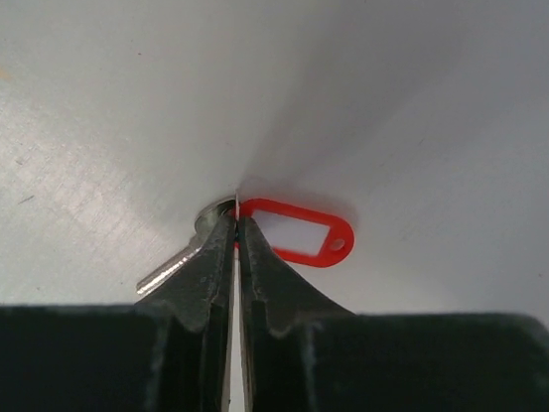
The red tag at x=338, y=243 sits 4 cm from the gripper's fingertips.
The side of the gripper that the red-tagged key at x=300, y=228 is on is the right.
